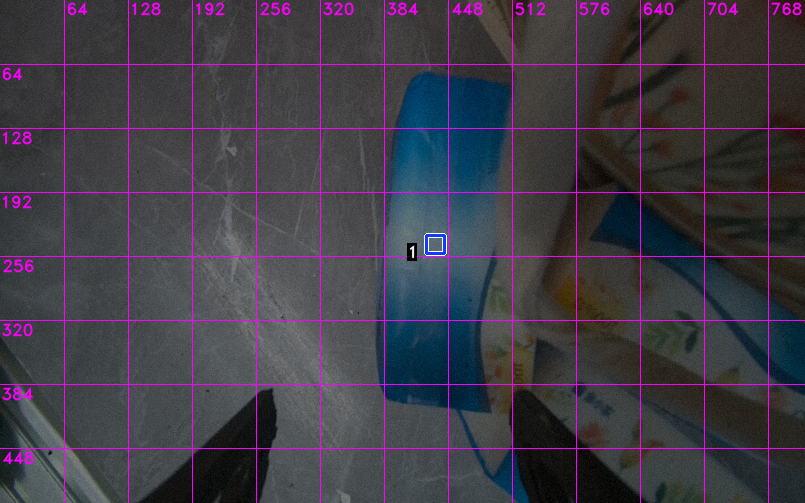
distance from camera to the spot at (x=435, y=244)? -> 117 millimetres
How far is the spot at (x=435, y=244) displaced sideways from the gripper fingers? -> 16 millimetres right
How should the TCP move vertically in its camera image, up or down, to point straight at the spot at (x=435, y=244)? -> up
